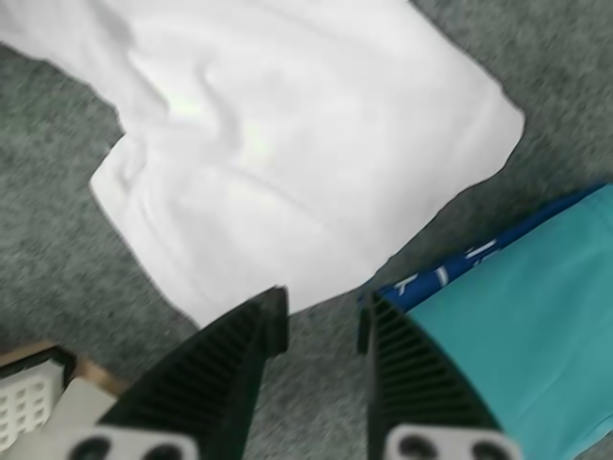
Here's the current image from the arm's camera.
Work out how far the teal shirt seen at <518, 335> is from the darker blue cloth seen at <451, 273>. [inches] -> 2.0 inches.
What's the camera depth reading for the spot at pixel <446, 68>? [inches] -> 9.0 inches.
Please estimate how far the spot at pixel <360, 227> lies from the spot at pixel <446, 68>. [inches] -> 3.8 inches.
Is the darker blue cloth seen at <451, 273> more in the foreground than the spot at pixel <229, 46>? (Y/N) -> N.
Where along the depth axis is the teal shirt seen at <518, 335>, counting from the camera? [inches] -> 9.8 inches.
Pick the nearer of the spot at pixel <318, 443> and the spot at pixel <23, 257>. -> The spot at pixel <23, 257>.
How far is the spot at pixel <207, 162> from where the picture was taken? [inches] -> 9.1 inches.
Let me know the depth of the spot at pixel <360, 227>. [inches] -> 9.9 inches.
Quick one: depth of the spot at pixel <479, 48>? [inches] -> 9.4 inches.
